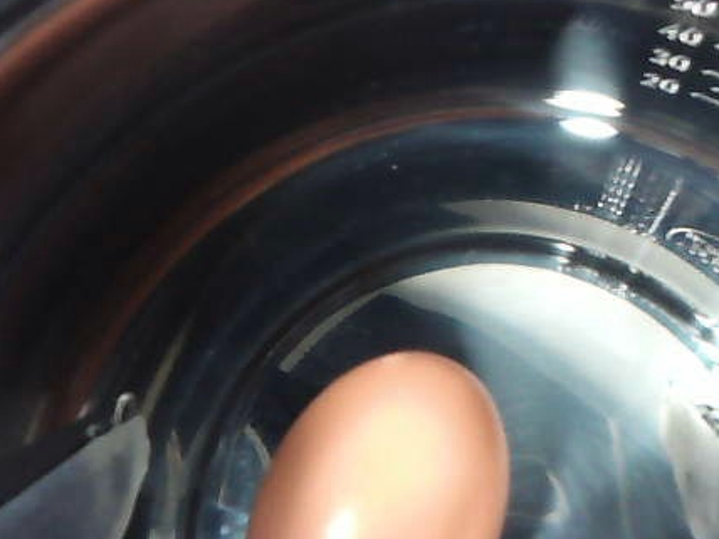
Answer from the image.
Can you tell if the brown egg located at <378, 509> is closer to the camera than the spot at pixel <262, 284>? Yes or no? yes
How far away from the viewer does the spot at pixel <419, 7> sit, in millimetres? approx. 128 mm
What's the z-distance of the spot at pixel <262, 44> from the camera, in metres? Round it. approx. 0.13 m
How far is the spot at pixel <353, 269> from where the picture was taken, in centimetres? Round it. approx. 18 cm
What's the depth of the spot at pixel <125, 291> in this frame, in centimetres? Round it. approx. 15 cm
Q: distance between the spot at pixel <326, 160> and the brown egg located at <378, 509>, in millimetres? approx. 75 mm
